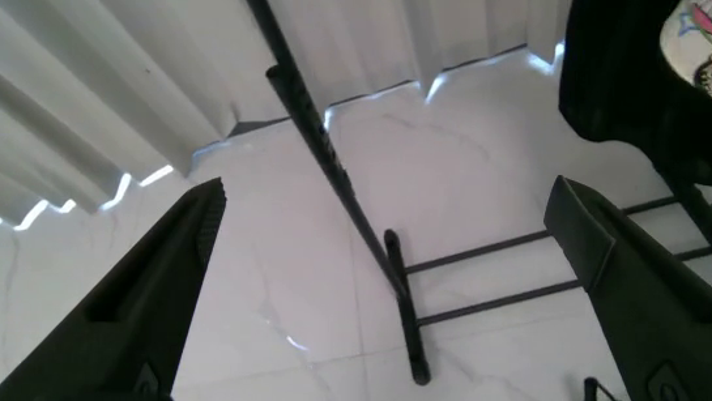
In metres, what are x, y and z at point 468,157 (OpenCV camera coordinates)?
(0.340, -0.130, 1.288)

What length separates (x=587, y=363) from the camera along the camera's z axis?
90.0 centimetres

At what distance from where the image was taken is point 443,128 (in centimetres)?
137.7

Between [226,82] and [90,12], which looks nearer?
[90,12]

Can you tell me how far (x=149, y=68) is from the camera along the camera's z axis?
1362 mm

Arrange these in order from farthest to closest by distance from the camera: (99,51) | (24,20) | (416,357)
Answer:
(99,51) → (24,20) → (416,357)

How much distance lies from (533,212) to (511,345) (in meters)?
0.359

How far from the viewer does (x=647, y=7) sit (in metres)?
0.561

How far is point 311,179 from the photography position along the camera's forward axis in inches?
55.76

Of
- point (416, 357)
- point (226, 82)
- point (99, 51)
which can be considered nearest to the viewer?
point (416, 357)

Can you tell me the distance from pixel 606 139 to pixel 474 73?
76.9 cm

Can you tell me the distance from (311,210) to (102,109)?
2.514 feet

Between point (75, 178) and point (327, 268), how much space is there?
1.026 metres

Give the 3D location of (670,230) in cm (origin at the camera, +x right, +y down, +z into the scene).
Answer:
(74.3, 7.1, 99.6)

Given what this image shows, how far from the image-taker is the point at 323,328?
3.652ft

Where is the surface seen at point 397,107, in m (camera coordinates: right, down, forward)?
(0.146, -0.323, 1.482)

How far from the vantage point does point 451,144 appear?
52.42 inches

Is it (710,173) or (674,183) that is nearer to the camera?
(710,173)

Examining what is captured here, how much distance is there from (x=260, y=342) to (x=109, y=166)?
967 millimetres

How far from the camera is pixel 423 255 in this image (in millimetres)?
1149

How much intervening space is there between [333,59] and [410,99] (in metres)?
0.300

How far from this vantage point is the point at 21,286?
153.5 cm

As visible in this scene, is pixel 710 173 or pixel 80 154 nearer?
pixel 710 173
